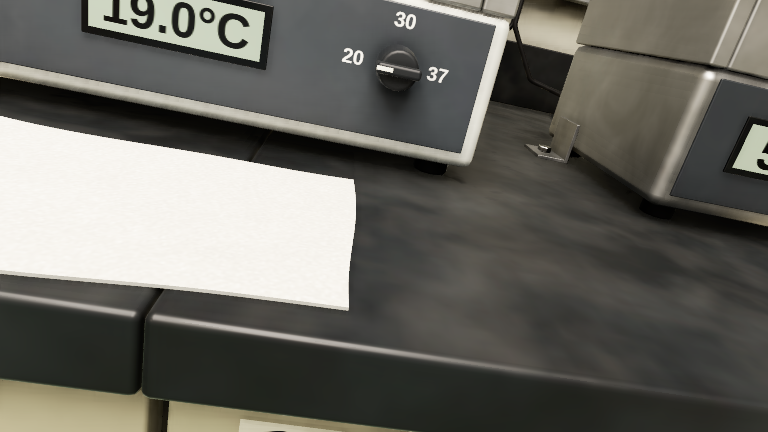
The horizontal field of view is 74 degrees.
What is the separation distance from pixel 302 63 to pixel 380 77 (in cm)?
4.8

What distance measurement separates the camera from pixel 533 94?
0.78m

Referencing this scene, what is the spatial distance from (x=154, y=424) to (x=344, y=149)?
20.3 cm

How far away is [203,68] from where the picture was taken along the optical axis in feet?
0.93

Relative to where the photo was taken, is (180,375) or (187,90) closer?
(180,375)

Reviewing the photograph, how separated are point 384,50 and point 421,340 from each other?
177mm

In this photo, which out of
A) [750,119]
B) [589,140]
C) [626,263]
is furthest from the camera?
[589,140]

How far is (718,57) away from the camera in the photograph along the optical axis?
0.30 metres

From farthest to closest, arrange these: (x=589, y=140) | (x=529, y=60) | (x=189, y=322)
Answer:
(x=529, y=60), (x=589, y=140), (x=189, y=322)

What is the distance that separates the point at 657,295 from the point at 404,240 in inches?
4.52

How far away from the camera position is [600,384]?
157mm

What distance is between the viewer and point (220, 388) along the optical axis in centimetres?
14.9

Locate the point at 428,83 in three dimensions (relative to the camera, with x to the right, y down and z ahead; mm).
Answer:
(26, -76, 294)

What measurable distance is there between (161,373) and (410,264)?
0.317 ft

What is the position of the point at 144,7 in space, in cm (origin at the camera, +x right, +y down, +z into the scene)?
(-12.6, -11.0, 27.0)

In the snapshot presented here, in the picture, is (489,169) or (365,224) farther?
(489,169)

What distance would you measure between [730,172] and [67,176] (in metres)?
0.36

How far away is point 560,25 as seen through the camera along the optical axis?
765 millimetres

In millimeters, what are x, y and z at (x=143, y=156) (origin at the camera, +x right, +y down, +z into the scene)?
(-115, -29, 245)

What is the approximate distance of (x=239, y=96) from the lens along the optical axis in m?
0.29

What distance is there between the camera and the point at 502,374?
15.3cm

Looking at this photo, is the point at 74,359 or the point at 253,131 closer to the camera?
the point at 74,359

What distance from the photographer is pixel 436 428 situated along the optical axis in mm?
159
